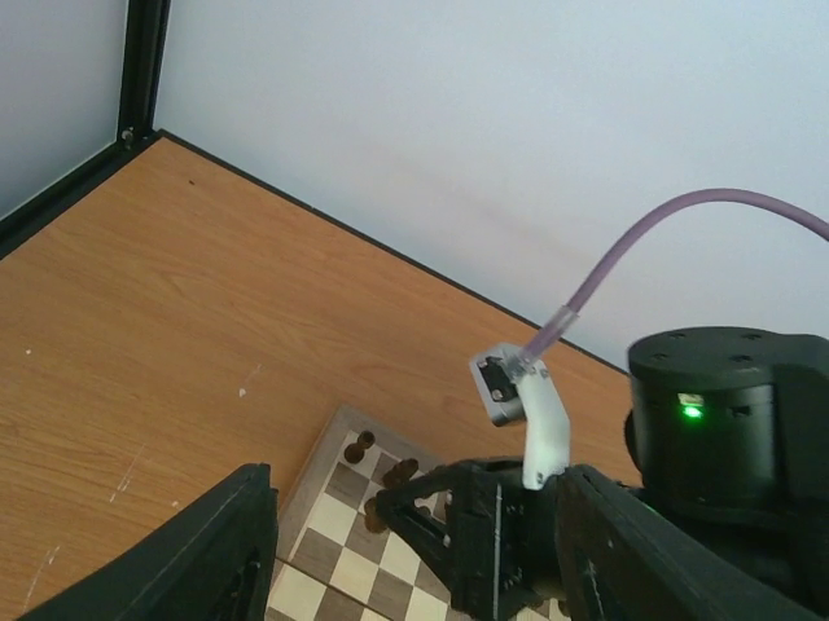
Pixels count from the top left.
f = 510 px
* **the board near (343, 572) left/right of gripper:** left
* **fingertip approach offset of the board:** 0.18 m
